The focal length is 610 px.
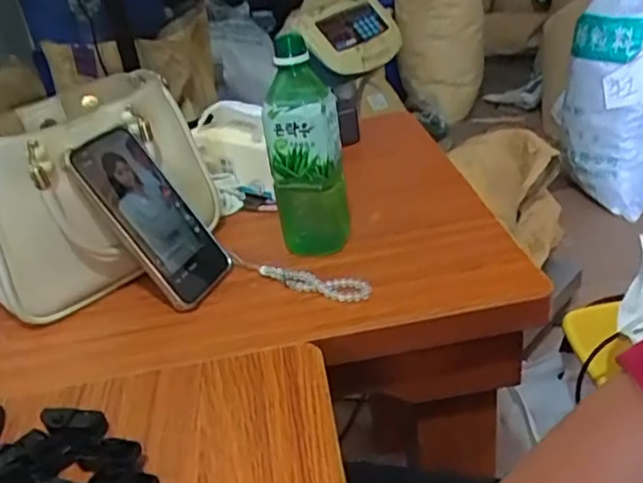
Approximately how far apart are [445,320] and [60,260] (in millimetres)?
340

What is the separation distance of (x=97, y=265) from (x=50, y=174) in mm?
95

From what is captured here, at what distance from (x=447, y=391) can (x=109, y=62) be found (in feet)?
3.687

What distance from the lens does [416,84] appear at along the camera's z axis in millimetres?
2022

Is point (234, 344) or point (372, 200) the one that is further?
point (372, 200)

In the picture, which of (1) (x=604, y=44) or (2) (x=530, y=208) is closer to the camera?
(2) (x=530, y=208)

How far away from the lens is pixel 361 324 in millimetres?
497

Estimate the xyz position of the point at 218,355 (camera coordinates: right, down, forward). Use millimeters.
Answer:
(-83, 91, 488)

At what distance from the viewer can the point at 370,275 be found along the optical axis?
21.70 inches

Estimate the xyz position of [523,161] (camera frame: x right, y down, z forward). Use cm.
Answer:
(42.3, -16.8, 127.9)

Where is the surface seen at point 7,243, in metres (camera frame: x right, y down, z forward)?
(-0.268, 0.002, 0.522)

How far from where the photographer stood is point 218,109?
0.699m

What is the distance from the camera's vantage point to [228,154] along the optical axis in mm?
705

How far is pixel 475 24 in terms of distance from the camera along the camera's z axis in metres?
2.109

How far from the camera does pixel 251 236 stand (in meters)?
0.663

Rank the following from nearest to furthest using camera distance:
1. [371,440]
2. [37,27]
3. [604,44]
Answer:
[371,440]
[604,44]
[37,27]

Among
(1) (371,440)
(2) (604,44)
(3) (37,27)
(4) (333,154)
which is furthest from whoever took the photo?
(3) (37,27)

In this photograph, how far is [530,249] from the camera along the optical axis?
123.9cm

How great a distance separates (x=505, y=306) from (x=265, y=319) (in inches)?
7.83

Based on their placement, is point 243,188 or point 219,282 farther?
point 243,188

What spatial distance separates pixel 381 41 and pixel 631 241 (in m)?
0.890

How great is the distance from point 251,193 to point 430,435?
33.0cm

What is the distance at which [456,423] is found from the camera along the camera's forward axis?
61.4 cm
